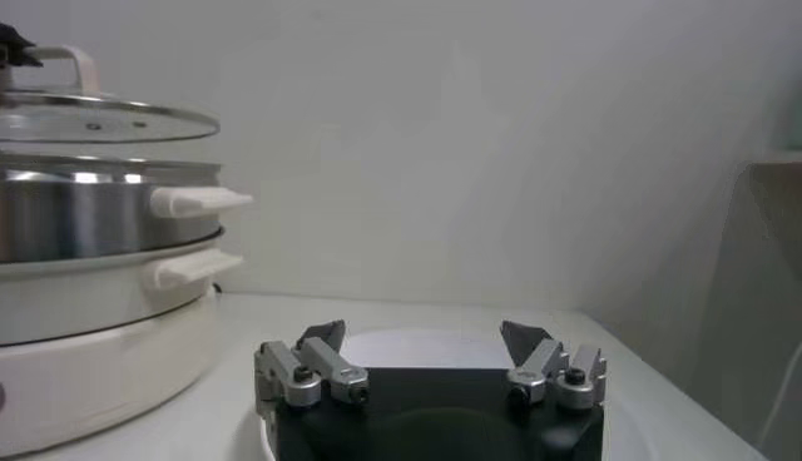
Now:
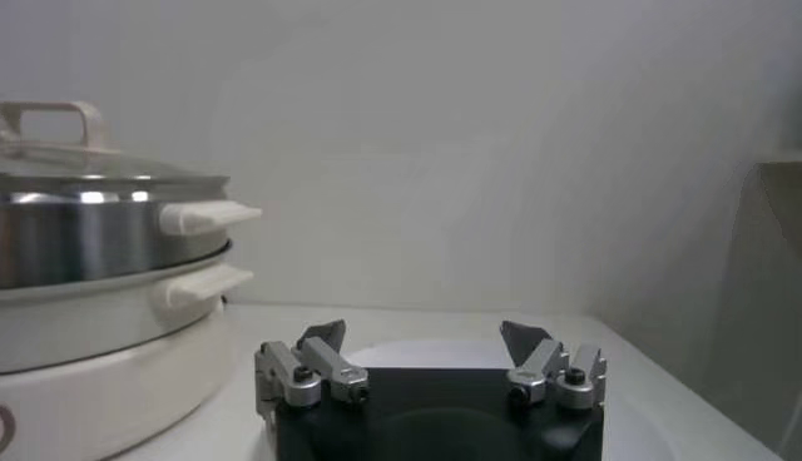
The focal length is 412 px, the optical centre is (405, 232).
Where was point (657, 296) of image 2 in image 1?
[647, 295]
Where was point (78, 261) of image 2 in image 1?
[70, 239]
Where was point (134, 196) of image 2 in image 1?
[127, 178]
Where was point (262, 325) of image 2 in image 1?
[254, 313]
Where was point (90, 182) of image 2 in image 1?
[84, 162]
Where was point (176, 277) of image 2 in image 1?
[166, 259]
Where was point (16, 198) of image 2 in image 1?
[12, 176]
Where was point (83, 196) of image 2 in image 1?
[77, 176]
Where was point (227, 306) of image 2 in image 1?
[220, 294]
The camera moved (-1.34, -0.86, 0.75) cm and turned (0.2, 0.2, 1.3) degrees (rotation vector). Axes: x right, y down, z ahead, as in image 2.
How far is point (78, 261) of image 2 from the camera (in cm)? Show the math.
Same point in image 1: (70, 239)
Lens distortion: small
Without the rotation = (70, 239) rotated by (-0.2, -0.2, -1.3) degrees = (68, 248)
Parallax in y = 248 - 261 = -13 px
Pixels from centre = 248 - 232 = 16 px
Depth = (focal length × move down - pixels from centre × move ahead) / parallax = (412 × (-0.86) - 16 × 0.75) / (-13) = (-354.32 - 12) / (-13) = -366.32 / (-13) = 28.2 cm
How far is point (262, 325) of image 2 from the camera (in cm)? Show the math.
Same point in image 1: (254, 313)
Lens distortion: small
Without the rotation = (254, 313) rotated by (-0.2, -0.2, -1.3) degrees = (254, 318)
Parallax in x = 254 - 262 = -8 px, too small to triangulate
Depth ≈ 60.9 cm
